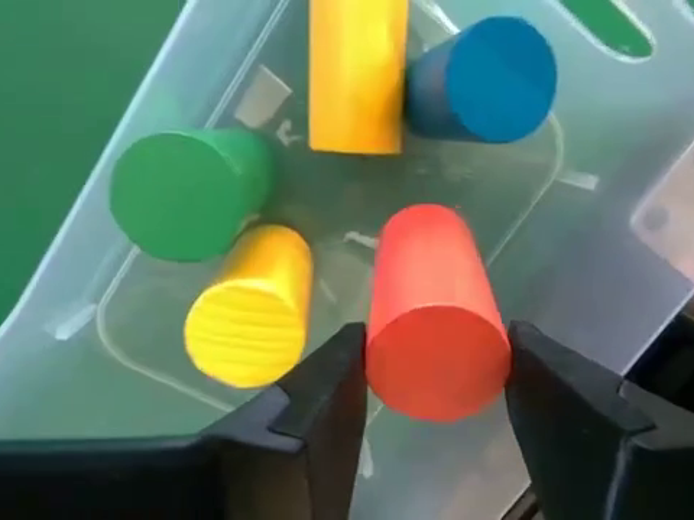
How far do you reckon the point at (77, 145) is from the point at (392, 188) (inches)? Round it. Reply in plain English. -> The distance from the point at (77, 145) to the point at (392, 188) is 4 in.
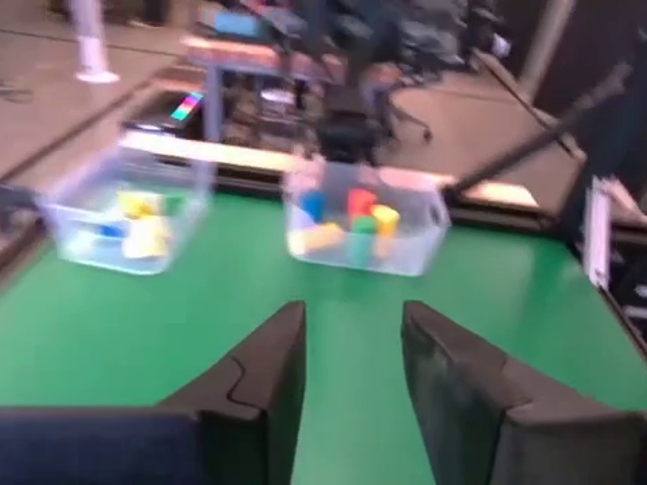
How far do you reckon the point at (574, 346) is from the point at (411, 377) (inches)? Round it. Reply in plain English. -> The distance from the point at (574, 346) to the point at (411, 377) is 19 in.
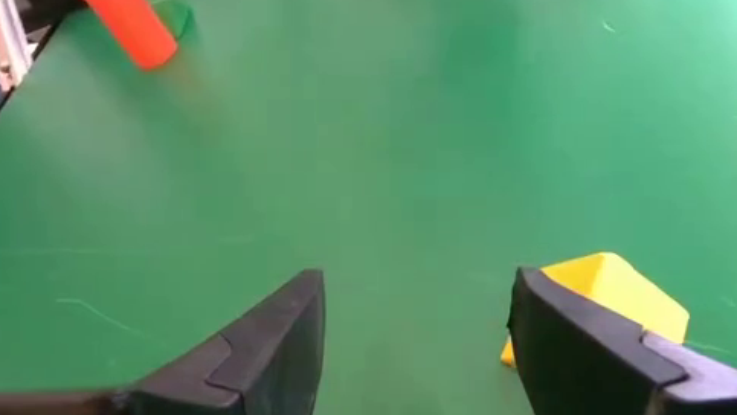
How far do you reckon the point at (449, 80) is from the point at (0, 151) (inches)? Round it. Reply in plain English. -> The distance from the point at (449, 80) to the point at (0, 151) is 12 in.
